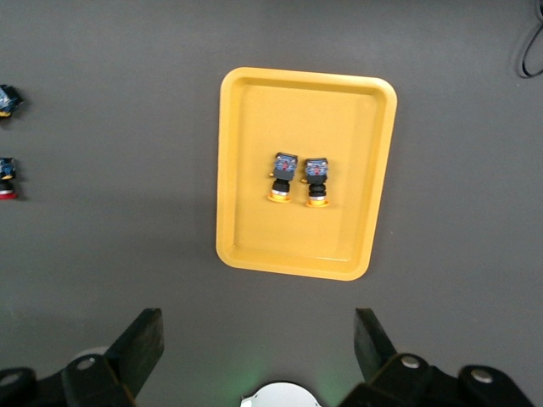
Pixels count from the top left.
Which of the spot at (181, 338) and the tray near (246, 169) is the camera farther from? Answer in JSON. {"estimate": "spot at (181, 338)"}
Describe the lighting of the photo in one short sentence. The lighting is soft and fairly even, with only faint shadows.
Depth of the spot at (344, 300) from the viewer (mm)? Roughly is fine. Answer in JSON. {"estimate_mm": 616}
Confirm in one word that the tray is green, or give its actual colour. Yellow
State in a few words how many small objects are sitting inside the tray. Two small objects
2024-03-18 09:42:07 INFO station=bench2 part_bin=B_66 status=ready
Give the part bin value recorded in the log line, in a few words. B_66
